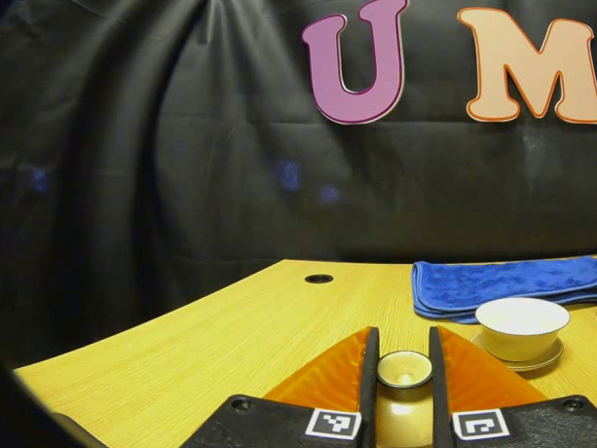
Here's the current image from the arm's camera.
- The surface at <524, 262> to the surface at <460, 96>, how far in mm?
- 388mm
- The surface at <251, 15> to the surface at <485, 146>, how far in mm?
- 713mm
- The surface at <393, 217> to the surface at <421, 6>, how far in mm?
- 558mm
